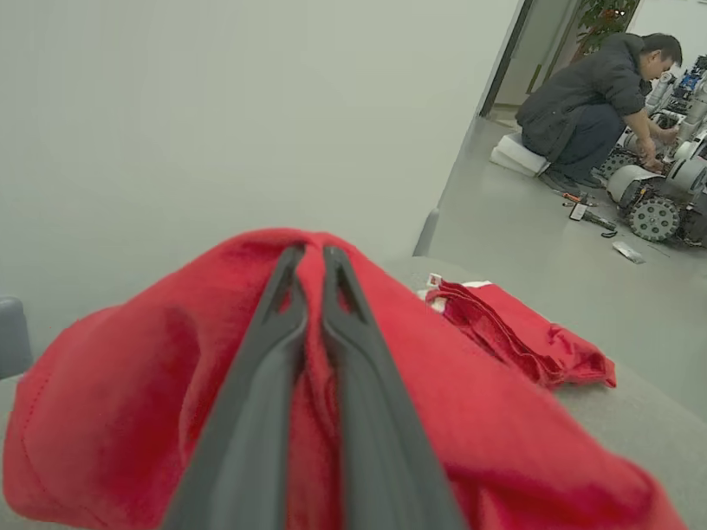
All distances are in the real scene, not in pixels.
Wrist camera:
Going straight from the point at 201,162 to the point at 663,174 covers 2499mm.
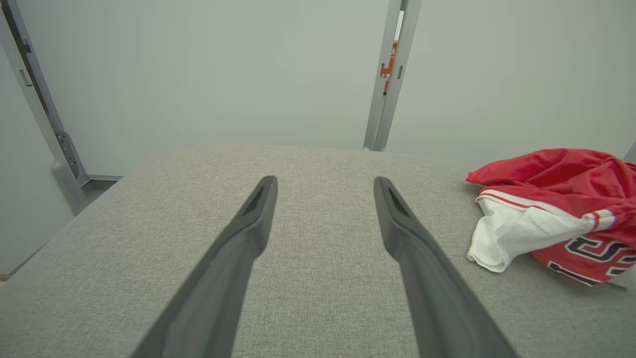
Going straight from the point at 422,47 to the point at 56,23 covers 986mm.
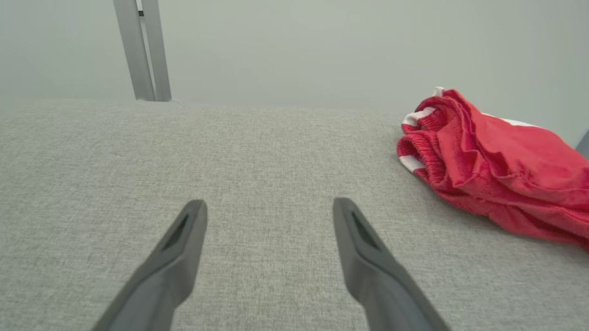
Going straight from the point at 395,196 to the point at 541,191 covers 79mm.
